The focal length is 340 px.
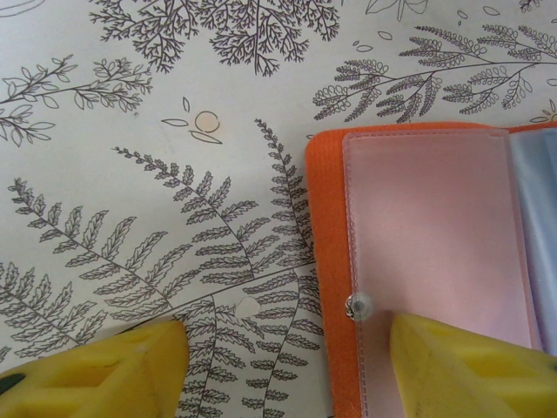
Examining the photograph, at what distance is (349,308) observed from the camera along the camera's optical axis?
9.7 cm

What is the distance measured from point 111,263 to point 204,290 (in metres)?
0.027

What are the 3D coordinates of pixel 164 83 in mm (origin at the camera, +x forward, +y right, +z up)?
(106, -37, 40)

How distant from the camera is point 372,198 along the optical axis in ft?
0.331

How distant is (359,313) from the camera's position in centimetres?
9.7

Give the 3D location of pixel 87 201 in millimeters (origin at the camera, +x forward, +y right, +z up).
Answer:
(97, -56, 2)

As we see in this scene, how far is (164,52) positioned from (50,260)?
0.233 ft

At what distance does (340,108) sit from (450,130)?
3.6 centimetres

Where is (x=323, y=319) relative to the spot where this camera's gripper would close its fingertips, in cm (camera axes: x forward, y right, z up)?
(0.5, 1.0, 0.2)

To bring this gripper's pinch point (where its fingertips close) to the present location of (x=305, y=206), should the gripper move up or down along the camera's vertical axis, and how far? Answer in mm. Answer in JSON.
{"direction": "up", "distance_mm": 35}

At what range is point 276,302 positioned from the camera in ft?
0.332

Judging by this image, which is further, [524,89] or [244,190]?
[524,89]

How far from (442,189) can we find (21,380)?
115 millimetres

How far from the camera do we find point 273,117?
0.361 feet

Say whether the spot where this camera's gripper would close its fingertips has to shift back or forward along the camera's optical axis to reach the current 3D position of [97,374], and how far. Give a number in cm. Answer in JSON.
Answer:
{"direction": "back", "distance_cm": 2.1}

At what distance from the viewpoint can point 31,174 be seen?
9.6cm

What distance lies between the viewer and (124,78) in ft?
0.342

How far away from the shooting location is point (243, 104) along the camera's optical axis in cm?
10.9

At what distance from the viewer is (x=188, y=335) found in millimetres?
96

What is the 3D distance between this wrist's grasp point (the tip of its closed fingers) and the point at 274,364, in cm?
1.2

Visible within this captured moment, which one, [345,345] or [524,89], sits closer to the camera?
[345,345]

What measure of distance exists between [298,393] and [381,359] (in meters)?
0.026

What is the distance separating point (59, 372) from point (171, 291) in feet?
0.112

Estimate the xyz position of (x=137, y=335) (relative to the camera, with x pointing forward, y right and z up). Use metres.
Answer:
(0.081, -0.035, -0.030)
